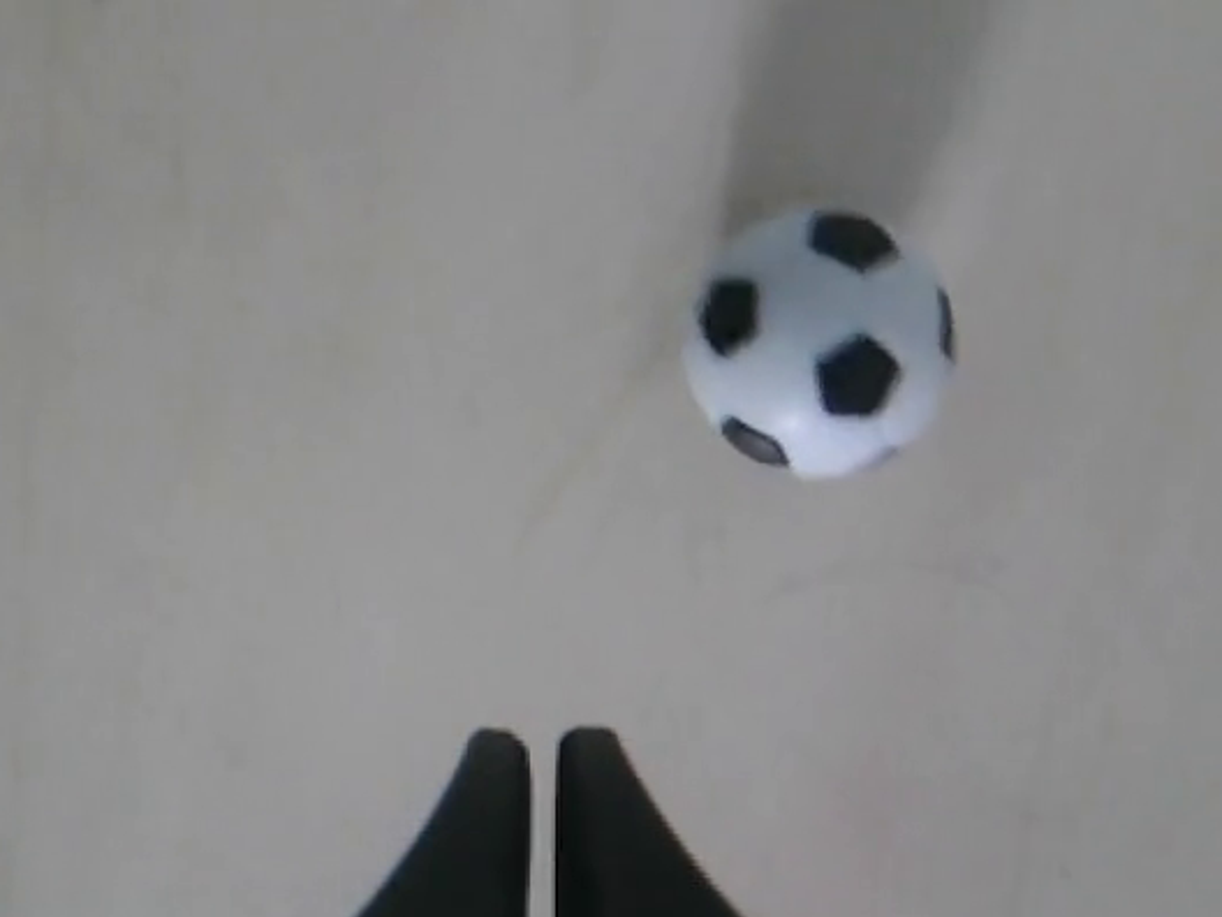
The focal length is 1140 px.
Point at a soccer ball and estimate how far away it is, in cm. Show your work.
Position in the image: (822, 336)
Endpoints: (702, 294), (941, 393)
Apparent span = sqrt((941 - 702)**2 + (393 - 294)**2) = 259 px
Physical span ~ 3.3 cm
Depth = focal length * physical span / apparent span = 1140 * 3.3 / 259 = 14.5 cm
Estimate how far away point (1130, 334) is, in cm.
18.0
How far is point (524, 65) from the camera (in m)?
0.16
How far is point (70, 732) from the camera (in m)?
0.18
